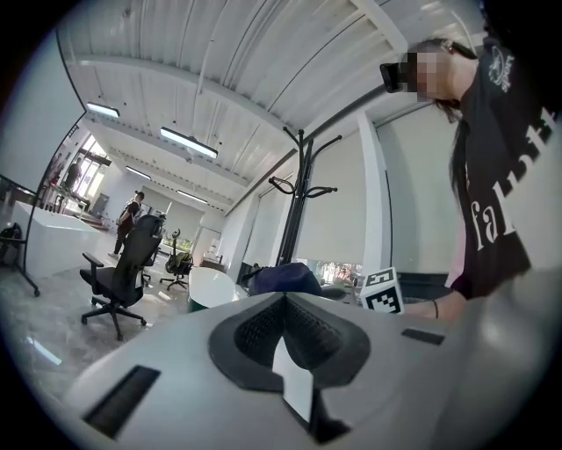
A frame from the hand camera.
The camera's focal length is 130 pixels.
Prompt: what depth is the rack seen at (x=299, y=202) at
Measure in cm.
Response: 51.7 cm from the camera.

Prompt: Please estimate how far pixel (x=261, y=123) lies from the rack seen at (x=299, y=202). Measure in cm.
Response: About 170.0 cm.

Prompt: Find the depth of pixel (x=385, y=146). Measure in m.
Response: Maybe 0.907 m.

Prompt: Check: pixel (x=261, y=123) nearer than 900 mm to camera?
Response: no

